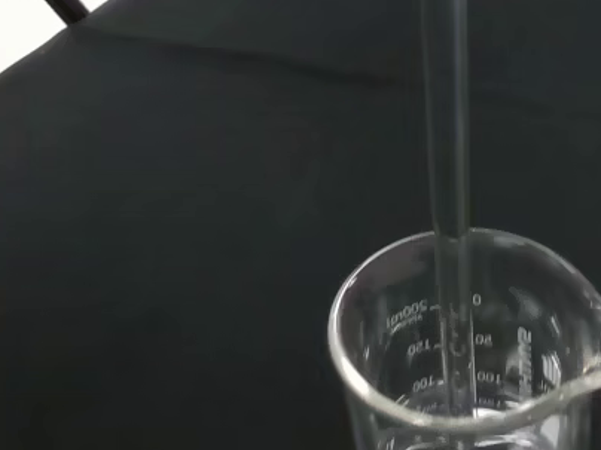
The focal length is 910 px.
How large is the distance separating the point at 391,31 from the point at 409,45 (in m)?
0.021

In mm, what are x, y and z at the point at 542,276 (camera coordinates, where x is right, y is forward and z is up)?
(64, 243, -14)

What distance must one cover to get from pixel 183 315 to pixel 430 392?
138 mm

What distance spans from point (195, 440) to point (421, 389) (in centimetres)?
9.8

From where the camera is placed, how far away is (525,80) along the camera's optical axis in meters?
0.486

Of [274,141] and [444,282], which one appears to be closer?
[444,282]

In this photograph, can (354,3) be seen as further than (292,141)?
Yes

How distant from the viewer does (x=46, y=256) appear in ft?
1.423

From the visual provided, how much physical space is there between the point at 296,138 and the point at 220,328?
13.6 cm

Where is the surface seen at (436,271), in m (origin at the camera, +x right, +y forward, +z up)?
(0.039, 0.258, -0.013)

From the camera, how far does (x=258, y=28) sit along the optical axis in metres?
0.578

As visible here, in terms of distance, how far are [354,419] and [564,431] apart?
2.40 inches

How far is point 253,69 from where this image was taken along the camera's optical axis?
1.769ft

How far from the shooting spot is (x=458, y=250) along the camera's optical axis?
254 mm

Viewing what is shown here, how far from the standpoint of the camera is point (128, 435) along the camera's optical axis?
34.4 cm

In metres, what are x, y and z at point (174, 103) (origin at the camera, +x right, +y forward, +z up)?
(-0.073, 0.523, 0.071)

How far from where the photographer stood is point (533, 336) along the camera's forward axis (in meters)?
0.256

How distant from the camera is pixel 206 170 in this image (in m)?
0.469

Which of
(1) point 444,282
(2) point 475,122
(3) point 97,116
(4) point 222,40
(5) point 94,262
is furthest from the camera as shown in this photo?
(4) point 222,40

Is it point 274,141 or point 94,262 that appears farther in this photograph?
point 274,141

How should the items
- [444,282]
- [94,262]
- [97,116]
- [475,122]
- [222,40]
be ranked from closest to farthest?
[444,282] → [94,262] → [475,122] → [97,116] → [222,40]

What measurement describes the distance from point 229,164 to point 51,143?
0.112 meters

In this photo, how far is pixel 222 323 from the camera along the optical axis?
38.2cm
